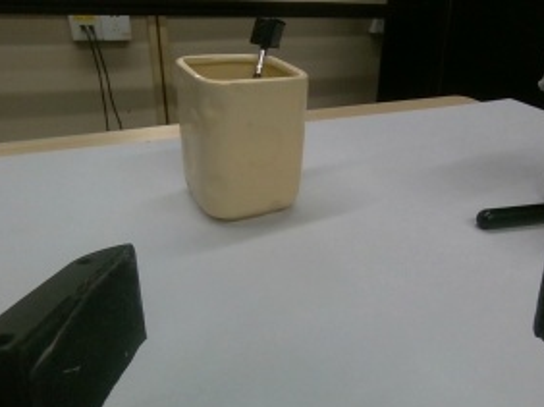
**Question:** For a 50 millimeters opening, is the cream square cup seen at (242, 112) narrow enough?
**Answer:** No.

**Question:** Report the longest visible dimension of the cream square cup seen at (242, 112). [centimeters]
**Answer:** I make the cream square cup seen at (242, 112) about 13.3 centimeters.

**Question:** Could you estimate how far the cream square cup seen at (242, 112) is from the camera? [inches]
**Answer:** Somewhere near 11.0 inches.

